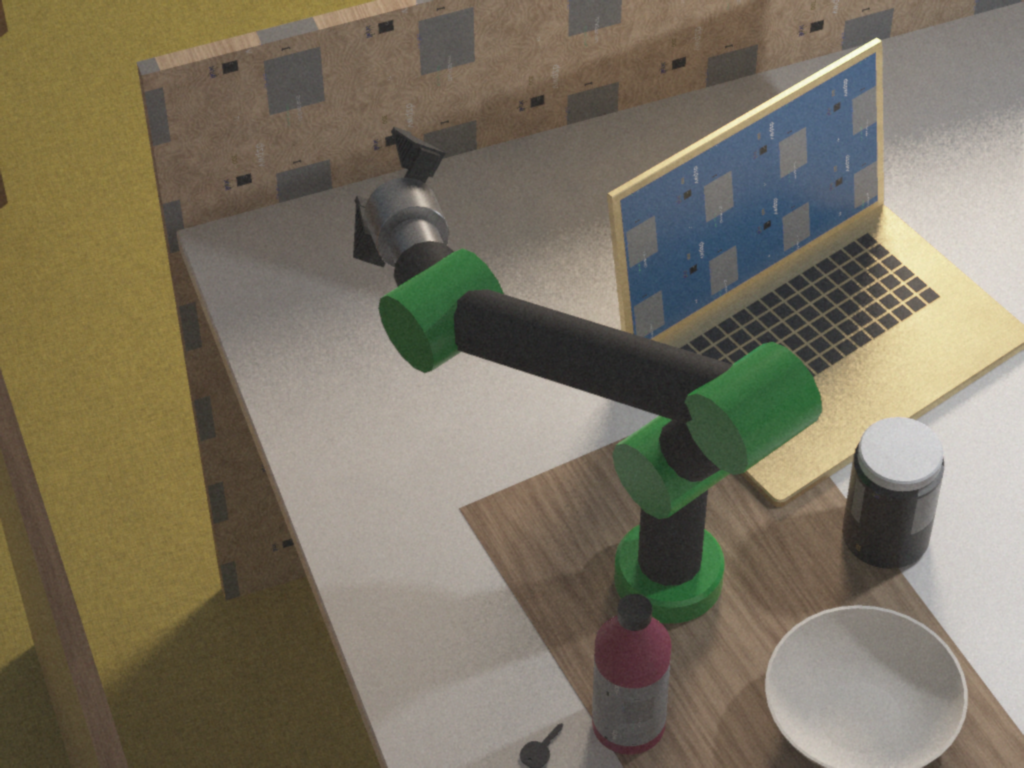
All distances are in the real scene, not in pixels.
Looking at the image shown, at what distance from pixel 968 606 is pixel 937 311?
0.355m

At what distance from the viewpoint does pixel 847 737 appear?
2.410m

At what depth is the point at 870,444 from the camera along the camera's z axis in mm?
2450

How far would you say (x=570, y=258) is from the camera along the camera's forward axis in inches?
109.52

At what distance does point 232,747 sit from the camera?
10.545 ft

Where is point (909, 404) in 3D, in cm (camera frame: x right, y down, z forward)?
(39.7, 2.0, 264.1)

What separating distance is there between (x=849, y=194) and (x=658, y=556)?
525mm

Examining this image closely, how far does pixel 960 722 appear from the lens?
236.3cm

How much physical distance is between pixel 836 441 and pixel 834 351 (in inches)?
4.50

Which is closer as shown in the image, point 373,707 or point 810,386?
point 810,386

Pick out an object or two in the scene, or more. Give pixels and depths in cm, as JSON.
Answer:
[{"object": "bowl", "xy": [866, 689], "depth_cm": 244.2}, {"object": "laptop", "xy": [804, 268], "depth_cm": 275.4}]

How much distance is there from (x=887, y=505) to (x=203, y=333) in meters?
0.870

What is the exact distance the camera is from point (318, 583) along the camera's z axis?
252.5cm

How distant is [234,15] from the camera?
4.017m

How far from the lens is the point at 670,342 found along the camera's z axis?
8.835 feet

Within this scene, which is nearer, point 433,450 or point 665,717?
point 665,717

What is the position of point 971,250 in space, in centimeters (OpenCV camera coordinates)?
(48.4, -14.0, 278.6)

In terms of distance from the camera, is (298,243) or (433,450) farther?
(298,243)
